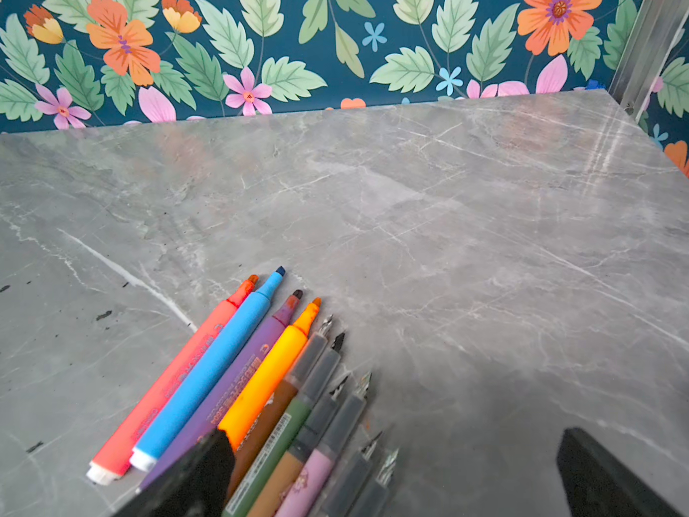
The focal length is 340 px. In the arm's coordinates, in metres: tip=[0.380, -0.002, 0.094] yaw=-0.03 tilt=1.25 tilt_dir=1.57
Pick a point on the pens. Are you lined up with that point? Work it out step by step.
Pens: at (250, 400)
Spot straight below the gripper: (403, 507)
Error right in the image ≈ -0.078 m
Error up in the image ≈ 0.042 m
Image right, in the arm's axes = (cos(yaw), sin(yaw)) = (cos(-0.03), sin(-0.03)) = (1.000, -0.030)
Image up, in the arm's axes = (-sin(yaw), cos(yaw)) = (0.030, 1.000)
Move = error right × image right + error up × image up = -0.078 × (1.000, -0.030) + 0.042 × (0.030, 1.000) = (-0.077, 0.044) m
Goal = tip + move = (0.380, -0.002) + (-0.077, 0.044) = (0.303, 0.042) m
Distance to move = √((-0.077)² + 0.044²) = 0.089 m
Lined up (within 0.02 m)? 0.089 ≥ 0.02, so no
